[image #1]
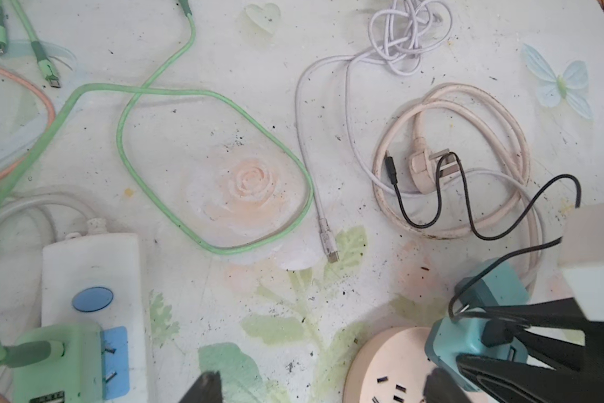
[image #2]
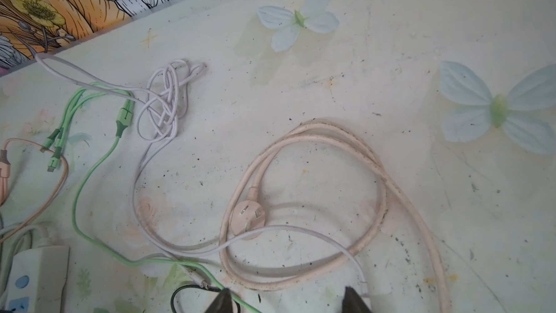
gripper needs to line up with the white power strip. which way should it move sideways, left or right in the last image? left
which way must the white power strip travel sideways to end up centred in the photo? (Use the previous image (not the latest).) right
